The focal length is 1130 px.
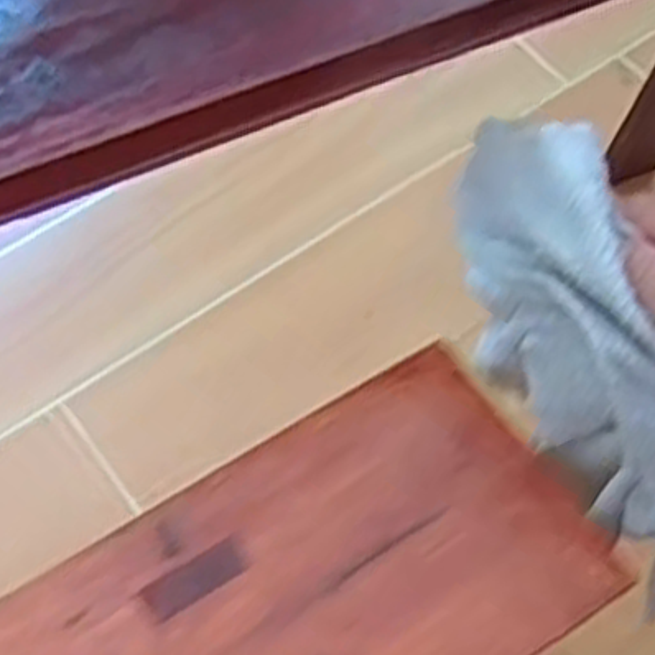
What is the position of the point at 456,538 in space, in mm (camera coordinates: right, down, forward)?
(55, 90, 477)

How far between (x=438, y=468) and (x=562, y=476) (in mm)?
70

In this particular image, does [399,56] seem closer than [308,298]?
Yes

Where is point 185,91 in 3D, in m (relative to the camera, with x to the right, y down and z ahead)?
(-0.050, -0.082, 0.411)

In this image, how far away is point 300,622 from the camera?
45.2cm

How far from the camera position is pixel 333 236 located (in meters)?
0.90

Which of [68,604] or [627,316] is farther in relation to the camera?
[68,604]

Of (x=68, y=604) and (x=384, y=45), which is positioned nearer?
(x=384, y=45)

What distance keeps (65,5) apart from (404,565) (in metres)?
0.26

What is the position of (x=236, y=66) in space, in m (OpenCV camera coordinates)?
(-0.033, -0.092, 0.417)

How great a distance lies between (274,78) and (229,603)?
0.679ft

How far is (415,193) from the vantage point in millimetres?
865

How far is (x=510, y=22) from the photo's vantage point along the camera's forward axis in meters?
0.45

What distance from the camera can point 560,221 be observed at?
16.76 inches

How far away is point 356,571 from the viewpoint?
1.537 ft

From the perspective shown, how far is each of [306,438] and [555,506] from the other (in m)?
0.11

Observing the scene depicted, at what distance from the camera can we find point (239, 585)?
462 mm

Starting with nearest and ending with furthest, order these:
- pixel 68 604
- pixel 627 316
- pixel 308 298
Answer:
pixel 627 316 < pixel 68 604 < pixel 308 298

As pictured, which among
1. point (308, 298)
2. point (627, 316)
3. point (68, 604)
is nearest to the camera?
point (627, 316)

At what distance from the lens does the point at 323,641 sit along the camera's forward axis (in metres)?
0.45

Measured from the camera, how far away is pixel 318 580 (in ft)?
1.53

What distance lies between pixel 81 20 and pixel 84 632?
9.42 inches

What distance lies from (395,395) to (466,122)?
0.58 m
